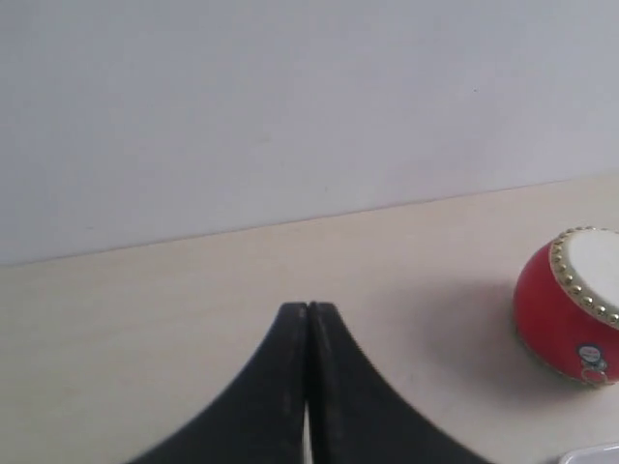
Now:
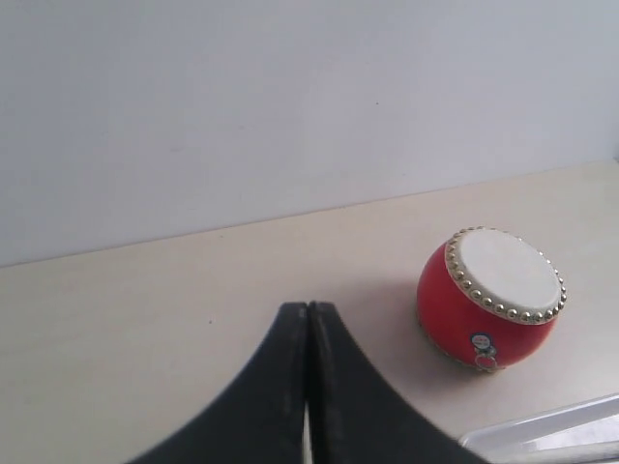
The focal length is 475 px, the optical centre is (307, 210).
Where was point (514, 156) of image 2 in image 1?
out of view
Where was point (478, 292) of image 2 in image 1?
[589, 299]
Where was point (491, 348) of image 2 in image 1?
[601, 361]
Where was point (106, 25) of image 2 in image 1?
[203, 15]
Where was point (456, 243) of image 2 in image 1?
[562, 243]
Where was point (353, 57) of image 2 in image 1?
[450, 42]
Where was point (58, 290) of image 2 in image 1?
[151, 276]
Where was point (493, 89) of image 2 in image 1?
[605, 75]
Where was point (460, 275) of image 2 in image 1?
[568, 279]
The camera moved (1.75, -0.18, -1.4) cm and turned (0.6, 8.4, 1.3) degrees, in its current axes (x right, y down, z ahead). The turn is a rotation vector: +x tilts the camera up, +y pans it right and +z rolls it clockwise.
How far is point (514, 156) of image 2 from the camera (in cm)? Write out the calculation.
Same point in image 1: out of view, so can't triangulate
Estimated depth ≈ 79.2 cm
